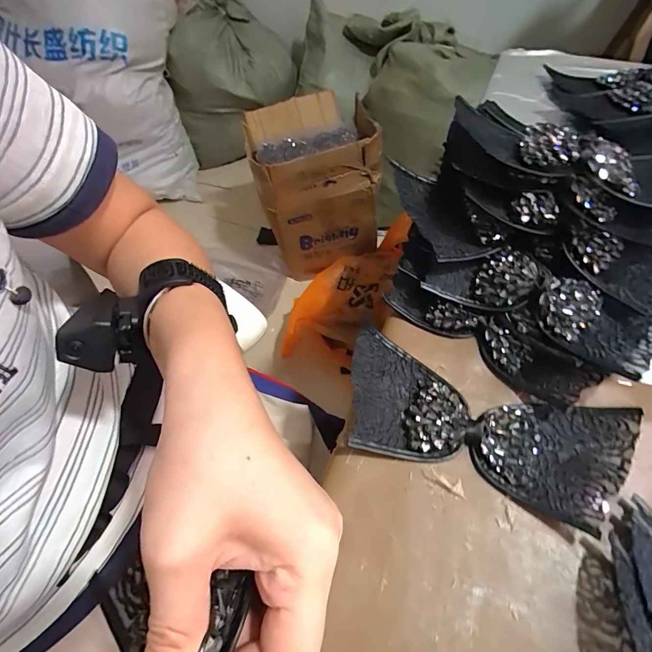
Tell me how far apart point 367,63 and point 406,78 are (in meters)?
0.27

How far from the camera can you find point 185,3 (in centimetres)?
134.8

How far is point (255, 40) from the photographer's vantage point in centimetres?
135.9

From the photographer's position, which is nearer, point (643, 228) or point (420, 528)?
point (420, 528)

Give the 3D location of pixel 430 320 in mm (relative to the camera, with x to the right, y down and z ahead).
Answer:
(91, -4, 337)

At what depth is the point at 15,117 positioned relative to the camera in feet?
0.67

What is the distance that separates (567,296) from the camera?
29.8cm

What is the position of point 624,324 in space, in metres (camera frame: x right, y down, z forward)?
(0.224, -0.001, 0.290)

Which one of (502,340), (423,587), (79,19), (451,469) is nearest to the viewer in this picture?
(423,587)

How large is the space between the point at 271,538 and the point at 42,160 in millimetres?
237

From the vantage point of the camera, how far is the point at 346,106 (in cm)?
138.0

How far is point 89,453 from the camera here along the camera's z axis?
29.9 cm

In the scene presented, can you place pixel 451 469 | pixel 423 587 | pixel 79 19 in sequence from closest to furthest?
pixel 423 587, pixel 451 469, pixel 79 19

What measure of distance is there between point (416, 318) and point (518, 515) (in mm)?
164

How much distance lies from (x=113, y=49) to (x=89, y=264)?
124.0 cm

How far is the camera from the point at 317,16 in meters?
1.34

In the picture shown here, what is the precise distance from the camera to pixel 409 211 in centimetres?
33.0

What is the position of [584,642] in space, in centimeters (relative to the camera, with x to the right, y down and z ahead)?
(15.0, 18.4, 22.4)

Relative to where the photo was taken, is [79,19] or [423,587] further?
[79,19]

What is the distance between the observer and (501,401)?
0.30 m

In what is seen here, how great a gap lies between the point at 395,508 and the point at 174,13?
1677 mm

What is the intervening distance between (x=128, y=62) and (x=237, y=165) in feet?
1.50

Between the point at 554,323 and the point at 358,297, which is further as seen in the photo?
the point at 358,297
